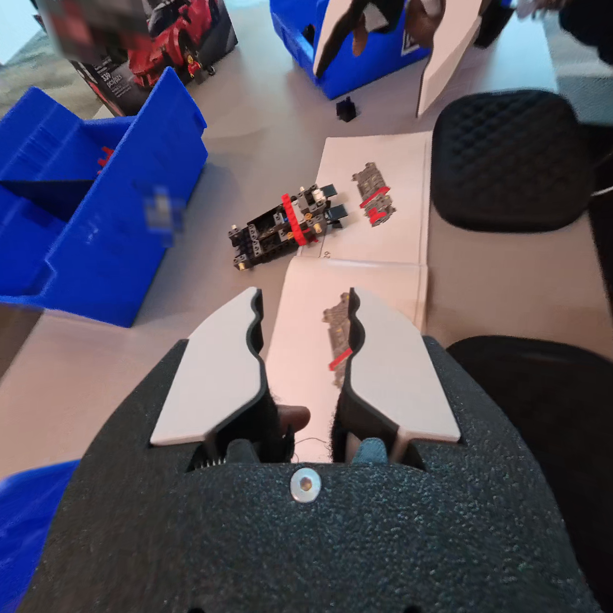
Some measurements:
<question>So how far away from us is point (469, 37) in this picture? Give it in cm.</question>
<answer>Roughly 16.7 cm from the viewpoint.</answer>
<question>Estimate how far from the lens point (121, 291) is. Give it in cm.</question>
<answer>26.1 cm.</answer>
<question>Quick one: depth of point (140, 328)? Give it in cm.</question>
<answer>Close to 27.8 cm.</answer>
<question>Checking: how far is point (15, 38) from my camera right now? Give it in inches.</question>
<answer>I'd say 123.5 in.</answer>
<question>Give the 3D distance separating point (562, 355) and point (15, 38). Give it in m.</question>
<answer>About 5.790 m.</answer>
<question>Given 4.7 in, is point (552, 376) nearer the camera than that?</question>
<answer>no</answer>
